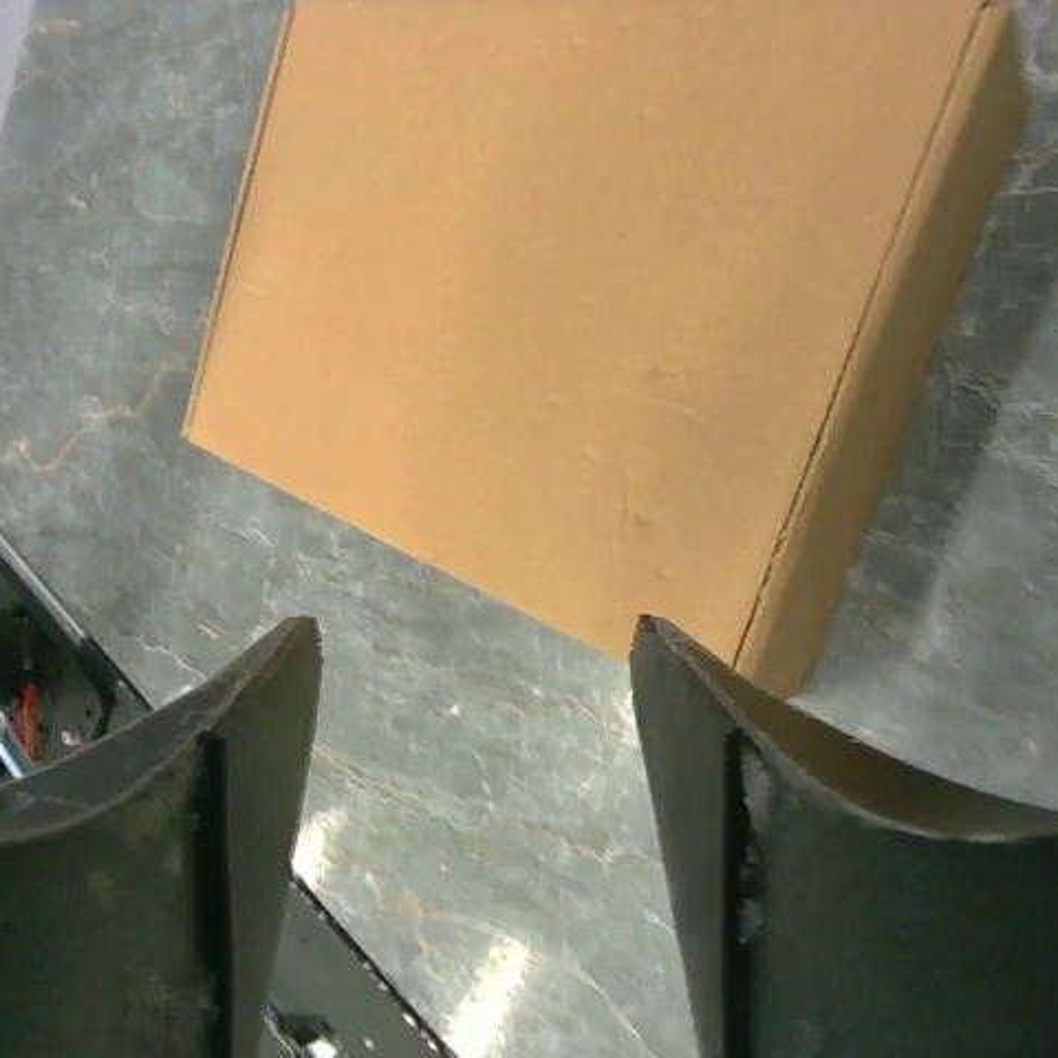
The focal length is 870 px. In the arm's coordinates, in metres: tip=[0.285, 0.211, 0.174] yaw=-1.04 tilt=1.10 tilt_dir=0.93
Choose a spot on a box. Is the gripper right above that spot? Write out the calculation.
Box: pixel (589, 285)
Going straight down, the gripper lands at: (701, 622)
Gap right in the image ≈ -0.029 m
Gap up in the image ≈ 0.098 m
Image right, in the arm's axes = (cos(yaw), sin(yaw)) = (cos(-1.04), sin(-1.04)) = (0.506, -0.862)
Image up, in the arm's axes = (-sin(yaw), cos(yaw)) = (0.862, 0.506)
Move = gap right × image right + gap up × image up = -0.029 × (0.506, -0.862) + 0.098 × (0.862, 0.506) = (0.070, 0.075) m
New position = tip + move = (0.285, 0.211) + (0.070, 0.075) = (0.355, 0.286) m
Distance to move = √(0.070² + 0.075²) = 0.103 m
Lined up (within 0.02 m)? 0.103 ≥ 0.02, so no
